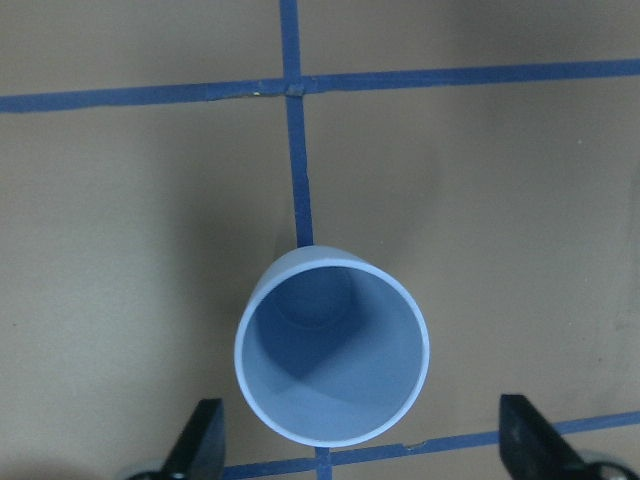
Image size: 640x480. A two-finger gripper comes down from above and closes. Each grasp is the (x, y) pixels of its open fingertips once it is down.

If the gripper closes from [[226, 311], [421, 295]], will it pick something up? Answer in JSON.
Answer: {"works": true}

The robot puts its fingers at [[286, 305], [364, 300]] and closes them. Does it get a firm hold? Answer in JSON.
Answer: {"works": false, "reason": "too_narrow"}

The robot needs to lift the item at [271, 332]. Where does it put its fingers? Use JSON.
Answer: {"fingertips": [[240, 291], [386, 289]]}

